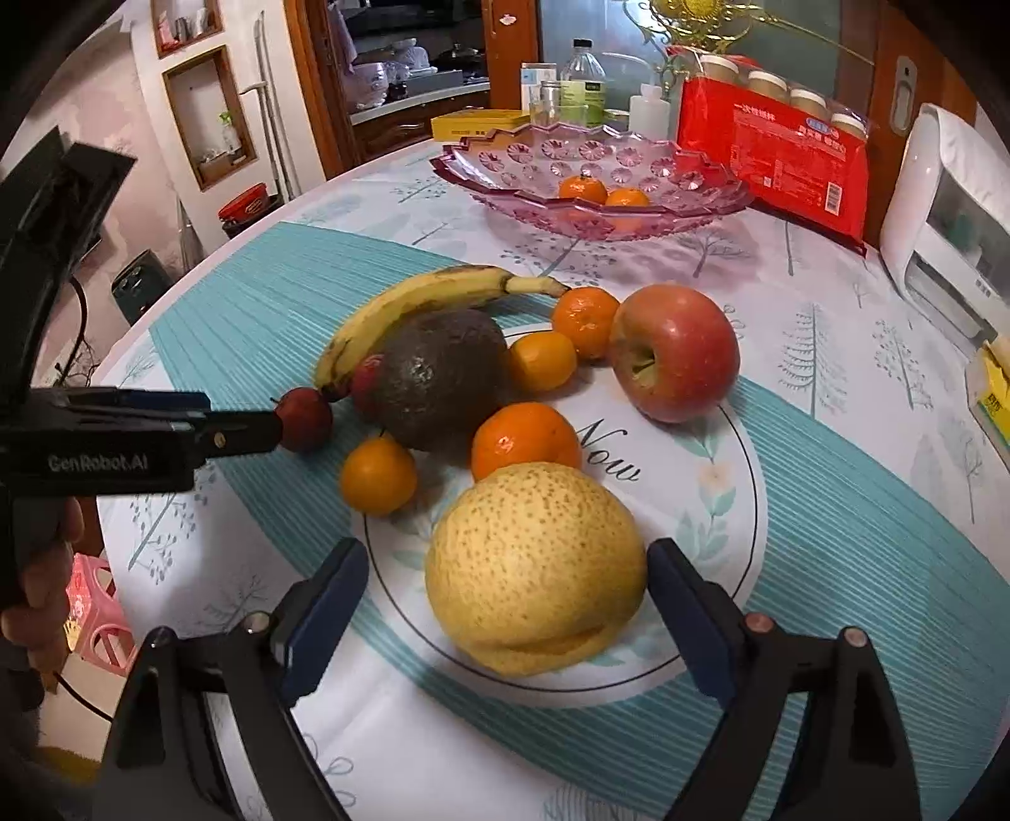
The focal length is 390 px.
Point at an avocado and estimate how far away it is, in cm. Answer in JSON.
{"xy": [443, 372], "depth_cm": 14.5}
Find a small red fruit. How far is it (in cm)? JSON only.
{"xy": [307, 417], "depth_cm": 17.1}
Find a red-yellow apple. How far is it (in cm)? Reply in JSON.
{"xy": [675, 352], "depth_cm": 14.6}
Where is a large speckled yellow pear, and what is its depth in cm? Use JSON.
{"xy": [534, 566], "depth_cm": 8.3}
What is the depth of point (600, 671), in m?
0.127
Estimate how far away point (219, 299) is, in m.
0.304
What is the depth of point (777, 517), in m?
0.154
